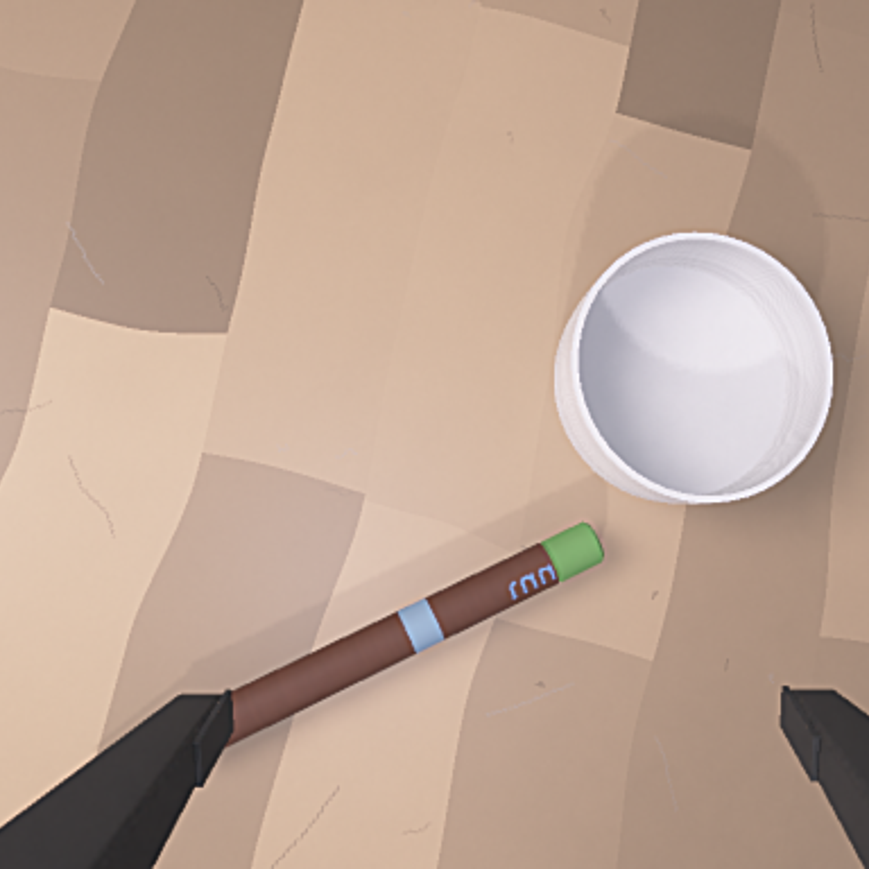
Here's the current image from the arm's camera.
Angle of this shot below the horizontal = 82 degrees
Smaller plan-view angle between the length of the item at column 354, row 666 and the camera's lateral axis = 25 degrees
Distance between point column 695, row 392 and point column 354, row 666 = 12 cm
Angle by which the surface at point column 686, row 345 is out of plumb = 90 degrees
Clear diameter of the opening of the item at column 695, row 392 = 7 cm
